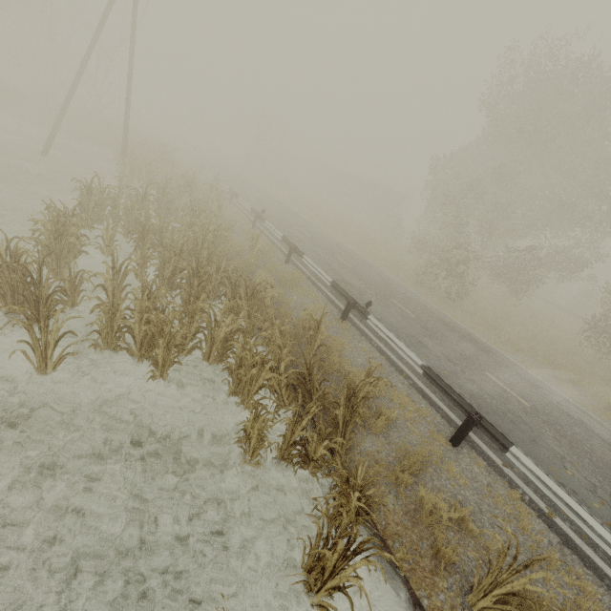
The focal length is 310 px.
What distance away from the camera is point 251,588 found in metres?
3.99

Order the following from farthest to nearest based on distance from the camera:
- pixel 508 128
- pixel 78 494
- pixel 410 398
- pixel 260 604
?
1. pixel 508 128
2. pixel 410 398
3. pixel 78 494
4. pixel 260 604

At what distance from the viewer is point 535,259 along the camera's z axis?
63.3ft

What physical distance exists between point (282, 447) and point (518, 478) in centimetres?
523

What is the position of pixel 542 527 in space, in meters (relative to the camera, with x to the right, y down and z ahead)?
(4.49, 4.20, 5.78)

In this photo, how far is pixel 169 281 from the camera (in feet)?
29.8

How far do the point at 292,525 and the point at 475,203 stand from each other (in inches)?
866

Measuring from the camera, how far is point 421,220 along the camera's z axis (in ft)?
102

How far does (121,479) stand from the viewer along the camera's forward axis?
4562mm

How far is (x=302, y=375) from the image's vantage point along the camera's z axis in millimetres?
5754

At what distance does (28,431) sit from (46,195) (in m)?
12.2

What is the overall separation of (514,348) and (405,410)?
11.1 m

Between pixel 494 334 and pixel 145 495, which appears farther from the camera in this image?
pixel 494 334

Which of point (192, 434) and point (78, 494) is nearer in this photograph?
point (78, 494)

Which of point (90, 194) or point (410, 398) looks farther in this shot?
point (90, 194)

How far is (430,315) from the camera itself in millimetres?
14289

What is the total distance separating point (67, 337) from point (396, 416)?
7.56m

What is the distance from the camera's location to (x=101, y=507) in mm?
4188

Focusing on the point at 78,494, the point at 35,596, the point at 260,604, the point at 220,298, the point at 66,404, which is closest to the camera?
the point at 35,596

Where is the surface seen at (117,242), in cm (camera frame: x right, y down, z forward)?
(-686, -229, 1117)

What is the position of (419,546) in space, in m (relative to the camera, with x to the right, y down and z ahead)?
(1.76, 3.72, 4.71)

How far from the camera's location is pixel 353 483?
13.7 ft
